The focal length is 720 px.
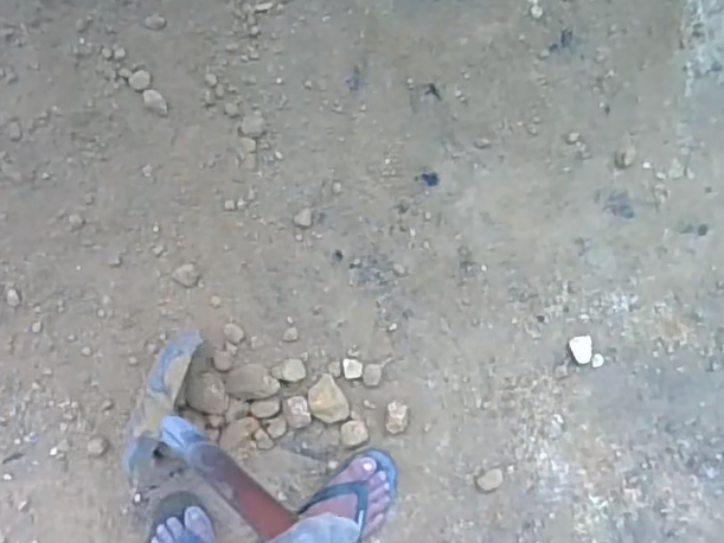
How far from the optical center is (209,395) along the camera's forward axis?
3.623 ft

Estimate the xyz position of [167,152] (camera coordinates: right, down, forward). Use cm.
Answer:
(-31.0, -18.9, 112.5)

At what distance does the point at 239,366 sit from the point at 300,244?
22.5 cm

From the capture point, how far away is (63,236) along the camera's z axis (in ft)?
3.564

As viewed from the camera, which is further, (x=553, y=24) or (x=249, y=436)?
(x=553, y=24)

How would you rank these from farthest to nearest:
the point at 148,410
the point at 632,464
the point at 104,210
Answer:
the point at 632,464 → the point at 104,210 → the point at 148,410

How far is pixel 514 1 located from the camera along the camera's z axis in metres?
1.242

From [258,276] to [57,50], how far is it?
1.507 ft

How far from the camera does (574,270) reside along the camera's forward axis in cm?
123.6

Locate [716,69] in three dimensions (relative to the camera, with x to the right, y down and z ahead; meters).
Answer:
(0.605, -0.346, 1.285)

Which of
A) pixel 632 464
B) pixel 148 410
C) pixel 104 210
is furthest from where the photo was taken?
pixel 632 464

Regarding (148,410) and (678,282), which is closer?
(148,410)

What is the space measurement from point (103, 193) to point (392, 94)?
19.77 inches

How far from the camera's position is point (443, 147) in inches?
48.26

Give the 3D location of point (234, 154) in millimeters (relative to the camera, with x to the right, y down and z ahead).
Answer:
(-210, -190, 1163)

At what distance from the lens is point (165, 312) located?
44.74 inches

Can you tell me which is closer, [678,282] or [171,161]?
[171,161]

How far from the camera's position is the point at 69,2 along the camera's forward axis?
102.8 cm

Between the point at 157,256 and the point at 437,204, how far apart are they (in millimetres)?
471

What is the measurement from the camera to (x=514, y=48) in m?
1.243

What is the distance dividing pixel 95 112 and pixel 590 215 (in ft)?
2.699

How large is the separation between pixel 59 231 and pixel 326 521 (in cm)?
70.6

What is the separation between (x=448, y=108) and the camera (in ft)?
4.028
